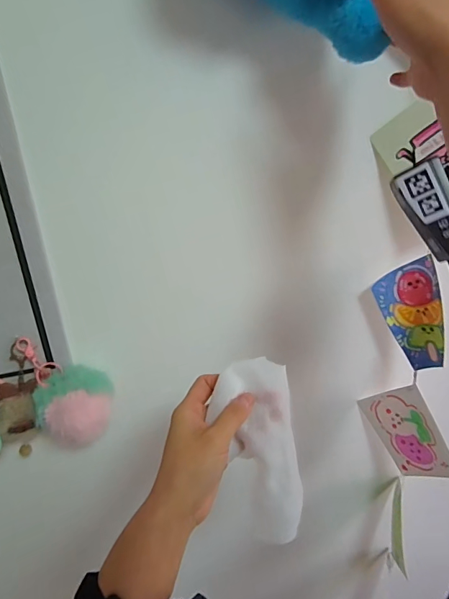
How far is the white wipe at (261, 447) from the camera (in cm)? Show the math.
Endpoints: (241, 360), (266, 542)
Physical size: about 16.4 cm
Size in pixels = sqrt((266 - 241)^2 + (542 - 360)^2) = 184 px
Focal length: about 400 px
Distance = focal length * physical size / size in pixels = 400 * 16.4 / 184 = 35.7 cm
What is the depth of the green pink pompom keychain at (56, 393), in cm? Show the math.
Endpoints: (11, 352), (113, 397)
Physical size: about 13.1 cm
Size in pixels = sqrt((113 - 11)^2 + (397 - 352)^2) = 111 px
Distance = focal length * physical size / size in pixels = 400 * 13.1 / 111 = 47.2 cm
